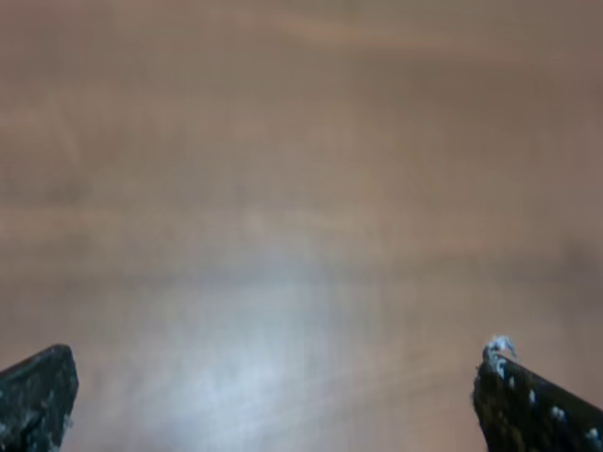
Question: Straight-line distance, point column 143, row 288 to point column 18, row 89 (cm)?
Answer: That's roughly 27.7 cm.

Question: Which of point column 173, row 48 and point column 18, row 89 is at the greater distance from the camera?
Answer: It would be point column 173, row 48.

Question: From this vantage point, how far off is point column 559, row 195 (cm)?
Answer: Roughly 57.7 cm.

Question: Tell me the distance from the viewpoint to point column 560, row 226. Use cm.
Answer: Depth: 54.6 cm.

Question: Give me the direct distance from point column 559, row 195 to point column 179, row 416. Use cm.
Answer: Estimated: 55.7 cm.

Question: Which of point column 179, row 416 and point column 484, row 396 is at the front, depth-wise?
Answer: Point column 484, row 396, by the look of it.

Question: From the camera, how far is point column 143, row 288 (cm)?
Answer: Depth: 36.6 cm.

